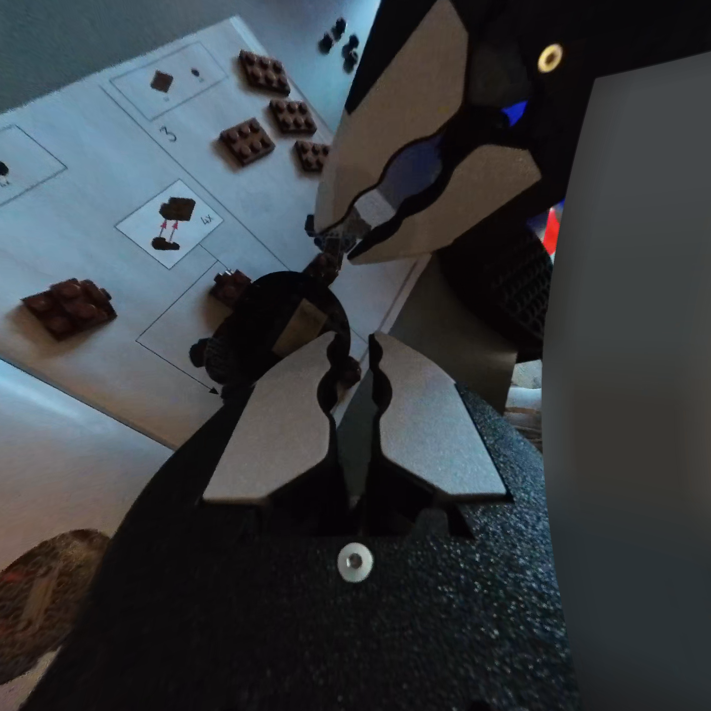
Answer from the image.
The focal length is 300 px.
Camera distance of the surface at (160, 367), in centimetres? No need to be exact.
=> It's roughly 12cm from the lens.
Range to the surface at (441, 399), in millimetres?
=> Its depth is about 88mm.
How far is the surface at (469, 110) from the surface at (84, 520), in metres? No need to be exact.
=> They're about 0.20m apart.
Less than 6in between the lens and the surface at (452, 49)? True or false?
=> True.
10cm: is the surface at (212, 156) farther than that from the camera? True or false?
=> True.
